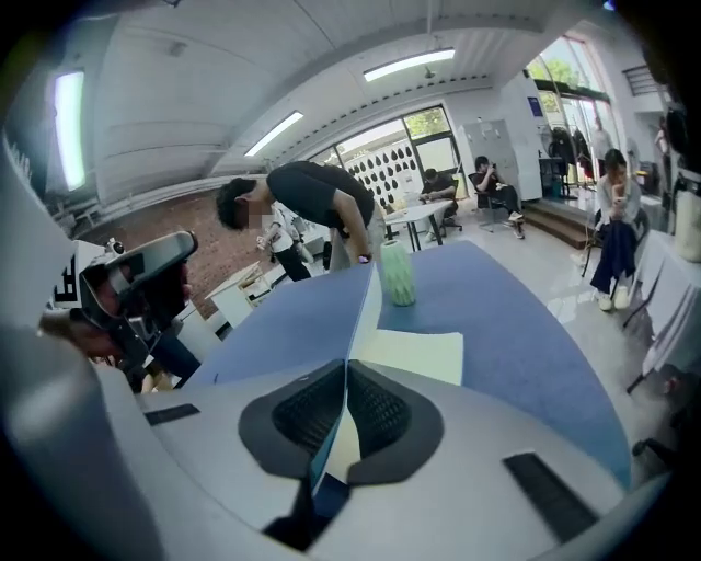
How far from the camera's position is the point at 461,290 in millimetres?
286

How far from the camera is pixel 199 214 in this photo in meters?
2.535

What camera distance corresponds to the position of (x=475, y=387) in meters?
0.141

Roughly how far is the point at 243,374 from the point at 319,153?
4912 mm

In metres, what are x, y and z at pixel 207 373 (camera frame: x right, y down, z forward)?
(-0.384, 0.256, 0.337)

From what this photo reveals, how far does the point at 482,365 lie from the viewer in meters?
0.157

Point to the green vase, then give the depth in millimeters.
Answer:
[398,275], 287 millimeters

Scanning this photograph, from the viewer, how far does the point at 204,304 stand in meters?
2.468

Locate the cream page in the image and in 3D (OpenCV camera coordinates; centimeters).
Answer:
[413,356], at (9.1, 10.7, 21.1)

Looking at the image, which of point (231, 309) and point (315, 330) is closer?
point (315, 330)

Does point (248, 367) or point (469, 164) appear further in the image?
point (469, 164)

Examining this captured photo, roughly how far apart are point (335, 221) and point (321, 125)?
12.808 feet

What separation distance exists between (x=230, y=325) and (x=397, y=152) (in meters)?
5.180

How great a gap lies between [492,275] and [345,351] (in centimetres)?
32.9

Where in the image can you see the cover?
(369, 311)

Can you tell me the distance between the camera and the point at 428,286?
0.341 m

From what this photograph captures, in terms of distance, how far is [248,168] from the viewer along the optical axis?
135.73 inches

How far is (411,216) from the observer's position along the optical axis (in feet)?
4.454

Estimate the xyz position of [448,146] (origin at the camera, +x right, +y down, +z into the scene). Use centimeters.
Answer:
(222.4, -295.8, 275.6)

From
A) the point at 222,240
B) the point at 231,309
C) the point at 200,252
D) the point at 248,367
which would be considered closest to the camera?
the point at 248,367
